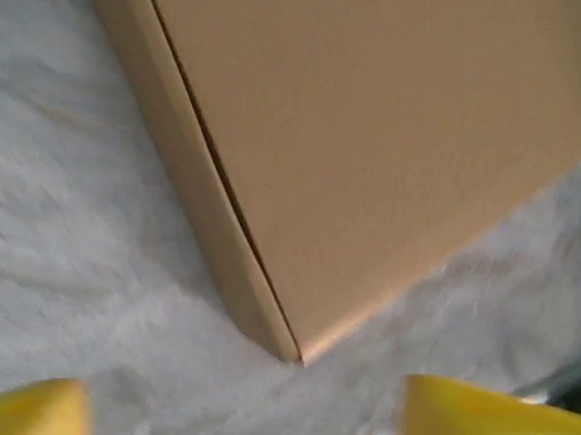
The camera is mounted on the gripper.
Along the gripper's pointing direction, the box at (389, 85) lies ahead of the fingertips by 13.0cm.
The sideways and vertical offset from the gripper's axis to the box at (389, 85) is 5.2cm right and 1.7cm up.
